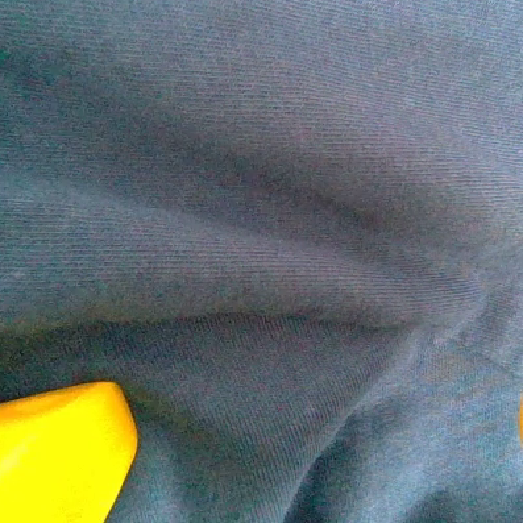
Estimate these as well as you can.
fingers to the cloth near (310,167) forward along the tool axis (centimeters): 2.0
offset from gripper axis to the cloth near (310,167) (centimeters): left 0.1 and up 3.8
